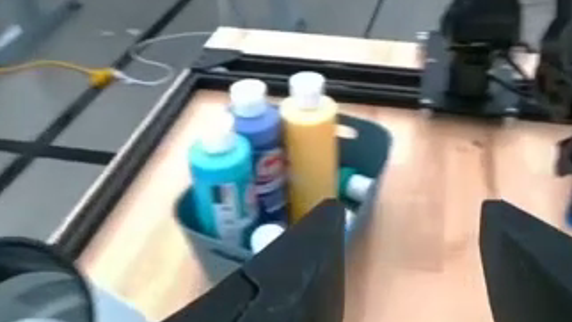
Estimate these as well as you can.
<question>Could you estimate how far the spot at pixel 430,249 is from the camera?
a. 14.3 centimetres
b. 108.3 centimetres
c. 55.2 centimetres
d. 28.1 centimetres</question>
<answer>c. 55.2 centimetres</answer>
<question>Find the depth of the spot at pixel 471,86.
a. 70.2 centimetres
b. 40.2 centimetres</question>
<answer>a. 70.2 centimetres</answer>
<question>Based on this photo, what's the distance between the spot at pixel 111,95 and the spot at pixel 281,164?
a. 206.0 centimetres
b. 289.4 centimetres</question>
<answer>a. 206.0 centimetres</answer>
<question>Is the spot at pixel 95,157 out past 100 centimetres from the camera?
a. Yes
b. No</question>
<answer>a. Yes</answer>
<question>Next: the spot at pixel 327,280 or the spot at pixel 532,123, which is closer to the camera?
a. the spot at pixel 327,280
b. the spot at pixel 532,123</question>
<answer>a. the spot at pixel 327,280</answer>
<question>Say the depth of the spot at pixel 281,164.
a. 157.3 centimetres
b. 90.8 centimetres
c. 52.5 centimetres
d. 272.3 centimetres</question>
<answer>c. 52.5 centimetres</answer>
